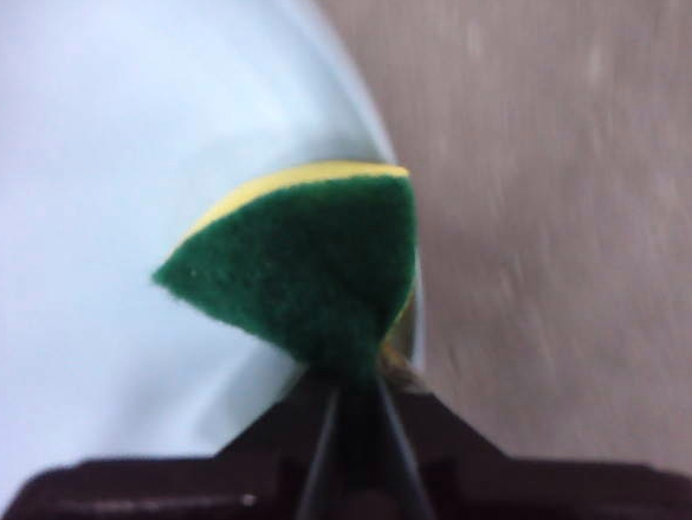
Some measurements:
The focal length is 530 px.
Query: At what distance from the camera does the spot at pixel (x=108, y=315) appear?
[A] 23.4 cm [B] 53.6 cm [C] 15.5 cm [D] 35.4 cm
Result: [A]
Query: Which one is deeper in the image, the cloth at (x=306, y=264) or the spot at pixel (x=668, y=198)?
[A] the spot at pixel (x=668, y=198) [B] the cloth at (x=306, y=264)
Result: [A]
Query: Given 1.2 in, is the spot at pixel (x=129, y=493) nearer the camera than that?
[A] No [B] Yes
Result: [A]
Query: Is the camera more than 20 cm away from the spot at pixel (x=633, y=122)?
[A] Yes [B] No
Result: [A]
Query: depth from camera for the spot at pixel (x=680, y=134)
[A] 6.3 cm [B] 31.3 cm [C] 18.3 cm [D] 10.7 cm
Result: [B]
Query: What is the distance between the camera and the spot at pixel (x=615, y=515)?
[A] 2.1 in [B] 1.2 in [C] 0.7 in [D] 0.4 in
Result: [A]
